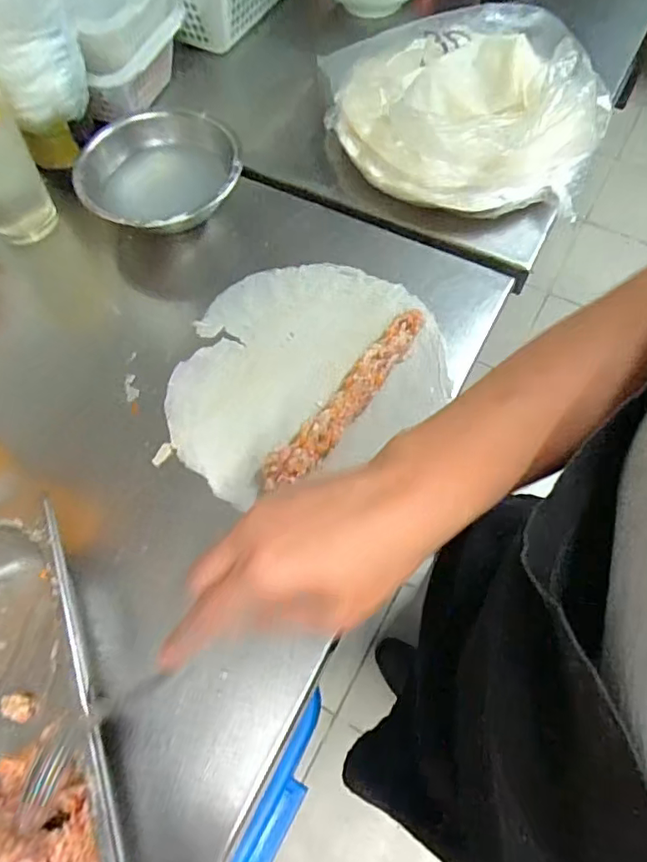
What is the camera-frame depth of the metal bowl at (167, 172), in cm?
53.7
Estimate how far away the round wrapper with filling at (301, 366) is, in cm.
47.1
